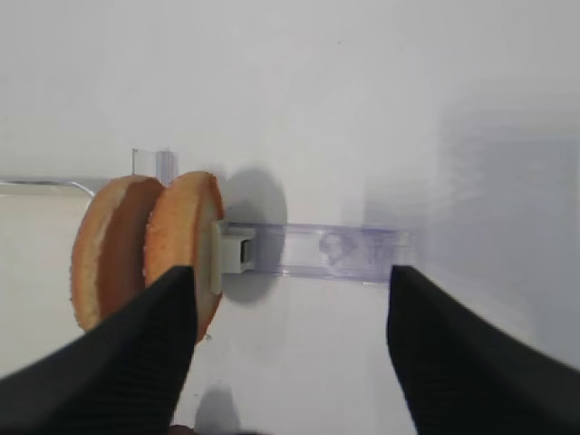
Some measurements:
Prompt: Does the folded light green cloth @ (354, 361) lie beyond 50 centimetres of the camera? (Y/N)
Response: Can't see any folded light green cloth

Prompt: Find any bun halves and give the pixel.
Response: (149, 249)

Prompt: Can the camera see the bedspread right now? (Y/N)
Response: N

